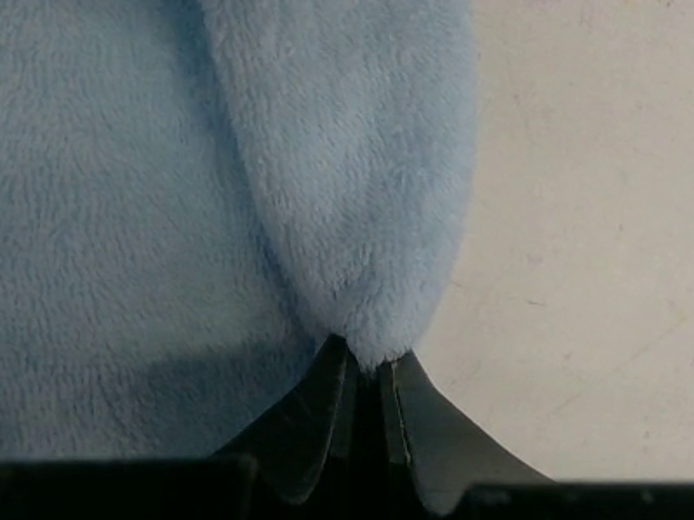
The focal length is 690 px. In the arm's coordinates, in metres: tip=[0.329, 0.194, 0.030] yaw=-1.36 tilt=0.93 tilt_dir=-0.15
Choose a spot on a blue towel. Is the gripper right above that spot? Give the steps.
Blue towel: at (140, 94)
Where the gripper would land: (337, 338)
Offset right in the picture ≈ -0.046 m
Offset up in the picture ≈ 0.054 m
Picture right, in the arm's axes = (cos(yaw), sin(yaw)) = (cos(-1.36), sin(-1.36)) = (0.209, -0.978)
Picture up, in the arm's axes = (-sin(yaw), cos(yaw)) = (0.978, 0.209)
Move = offset right × picture right + offset up × picture up = -0.046 × (0.209, -0.978) + 0.054 × (0.978, 0.209) = (0.043, 0.056) m
Target = tip + move = (0.329, 0.194) + (0.043, 0.056) = (0.372, 0.250) m
Distance to move = √(0.043² + 0.056²) = 0.071 m
Lined up (within 0.02 m)? 0.071 ≥ 0.02, so no
